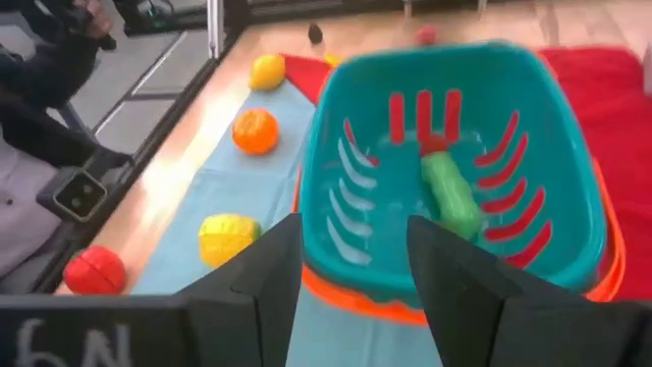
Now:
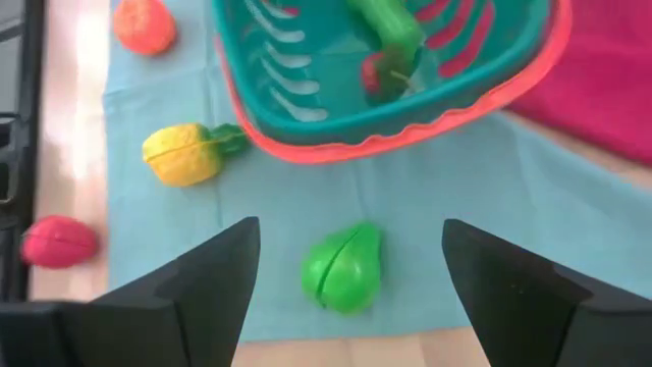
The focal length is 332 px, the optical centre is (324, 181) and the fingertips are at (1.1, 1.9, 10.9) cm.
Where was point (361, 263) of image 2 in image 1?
out of view
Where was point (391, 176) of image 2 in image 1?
[410, 350]
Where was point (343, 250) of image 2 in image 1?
out of view
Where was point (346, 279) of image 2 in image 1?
out of view
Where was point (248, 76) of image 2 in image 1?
[312, 201]
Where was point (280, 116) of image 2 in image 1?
[322, 248]
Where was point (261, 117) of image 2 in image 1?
[306, 242]
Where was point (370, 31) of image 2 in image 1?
[434, 202]
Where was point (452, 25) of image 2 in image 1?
[514, 226]
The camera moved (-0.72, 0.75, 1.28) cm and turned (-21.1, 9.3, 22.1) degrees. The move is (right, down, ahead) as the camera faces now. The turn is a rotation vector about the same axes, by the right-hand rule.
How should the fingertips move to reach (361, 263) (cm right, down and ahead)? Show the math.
Same point in image 1: out of view, so can't triangulate
Depth ≈ 19.7 cm
Right of the camera = (x - centre x) · depth / focal length = (361 - 324) · 19.7 / 332 = 2.2 cm
Down from the camera = (y - centre y) · depth / focal length = (263 - 181) · 19.7 / 332 = 4.9 cm
From the fingertips = (right, down, depth) - fingertips = (2.2, 4.9, 19.7) - (1.1, 1.9, 10.9) = (1.1, 3.0, 8.8) cm
Would the fingertips close on that exact spot? no
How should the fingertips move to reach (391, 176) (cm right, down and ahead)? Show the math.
Same point in image 1: (410, 350)
Lens distortion: small
Corrected for the turn = (410, 350) rotated by (21.1, -9.3, -22.1) degrees = (378, 186)
Shift in x = 378 - 391 = -13 px
Pixels from centre = 378 - 324 = 54 px
Depth = (focal length · move right - pixels from centre · move ahead) / shift = (332 · (-0.72) - 54 · 1.28) / (-13) = (-239.04 - 69.12) / (-13) = -308.16 / (-13) = 23.7 cm
Right of the camera = (x - centre x) · depth / focal length = (391 - 324) · 23.7 / 332 = 4.8 cm
Down from the camera = (y - centre y) · depth / focal length = (176 - 181) · 23.7 / 332 = -0.4 cm
From the fingertips = (right, down, depth) - fingertips = (4.8, -0.4, 23.7) - (1.1, 1.9, 10.9) = (3.7, -2.3, 12.8) cm
Would the fingertips close on that exact spot? no
